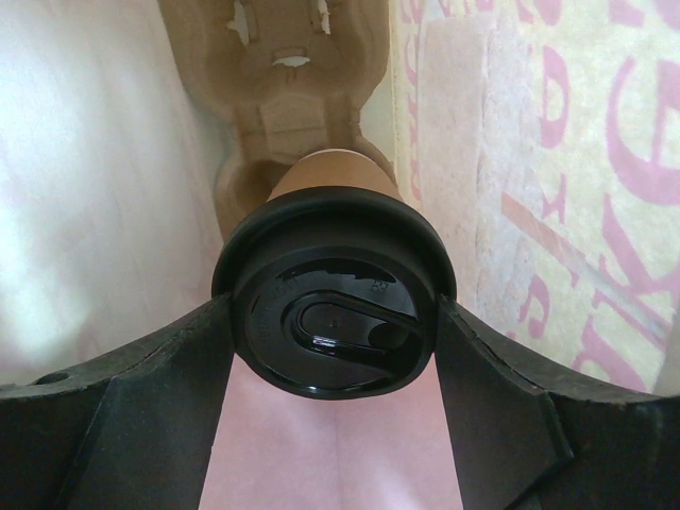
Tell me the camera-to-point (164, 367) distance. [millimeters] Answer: 90 mm.
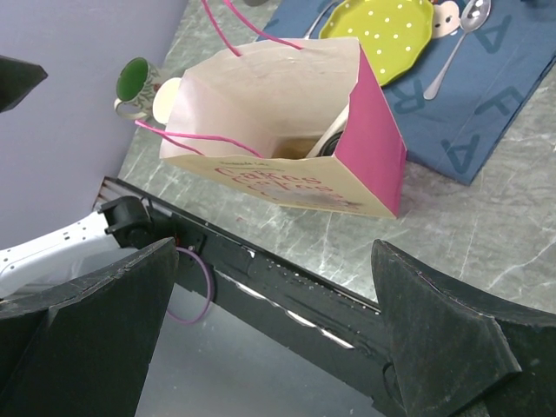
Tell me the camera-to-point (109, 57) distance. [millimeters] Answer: 796 mm.
